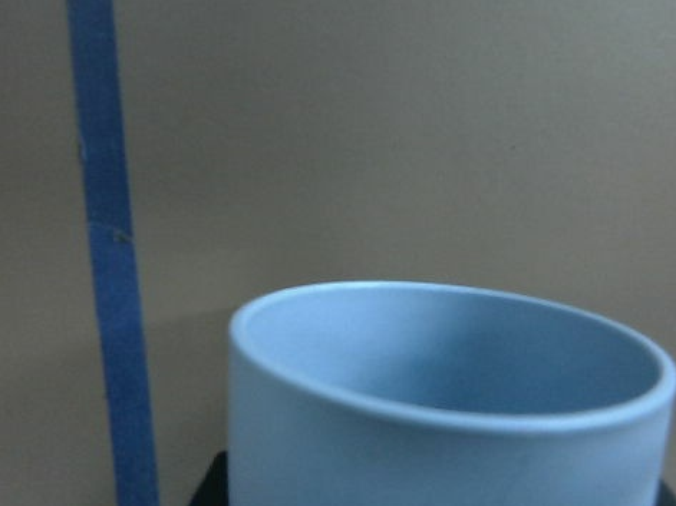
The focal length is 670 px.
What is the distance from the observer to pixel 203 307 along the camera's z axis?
166mm

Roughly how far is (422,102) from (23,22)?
0.095m

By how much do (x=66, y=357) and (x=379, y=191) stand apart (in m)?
0.086

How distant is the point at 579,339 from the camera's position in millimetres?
175

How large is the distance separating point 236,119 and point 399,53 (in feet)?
0.149

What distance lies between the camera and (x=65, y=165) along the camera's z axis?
15.4 centimetres

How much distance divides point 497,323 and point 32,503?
12.0 centimetres

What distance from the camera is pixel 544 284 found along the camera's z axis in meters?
0.189

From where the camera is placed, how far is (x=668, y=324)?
20.1 cm

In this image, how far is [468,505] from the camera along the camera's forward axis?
0.310 feet

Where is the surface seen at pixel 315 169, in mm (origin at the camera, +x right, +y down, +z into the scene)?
(-6, -21, 168)

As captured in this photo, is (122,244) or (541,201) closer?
(122,244)

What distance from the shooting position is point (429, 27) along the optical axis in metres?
0.171

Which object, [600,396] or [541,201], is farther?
[541,201]

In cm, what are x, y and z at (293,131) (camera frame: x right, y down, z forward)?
(-1.1, -3.0, 16.6)

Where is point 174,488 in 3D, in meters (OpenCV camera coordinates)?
(-0.041, 0.059, 0.170)

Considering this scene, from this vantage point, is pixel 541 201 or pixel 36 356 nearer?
pixel 36 356

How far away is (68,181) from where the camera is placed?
155mm

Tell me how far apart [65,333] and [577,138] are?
0.143m

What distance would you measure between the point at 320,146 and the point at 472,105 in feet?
0.142

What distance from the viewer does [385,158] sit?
0.172 m
